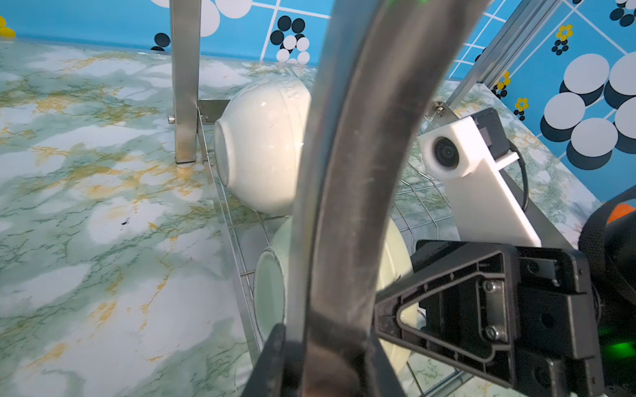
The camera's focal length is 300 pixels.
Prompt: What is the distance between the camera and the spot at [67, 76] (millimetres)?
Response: 337mm

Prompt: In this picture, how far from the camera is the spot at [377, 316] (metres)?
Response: 0.151m

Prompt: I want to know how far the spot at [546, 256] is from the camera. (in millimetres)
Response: 167mm

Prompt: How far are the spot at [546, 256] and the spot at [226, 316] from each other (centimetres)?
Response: 22.9cm

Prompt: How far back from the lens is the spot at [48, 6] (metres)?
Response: 0.356m

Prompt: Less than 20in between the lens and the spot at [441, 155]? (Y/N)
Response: Y

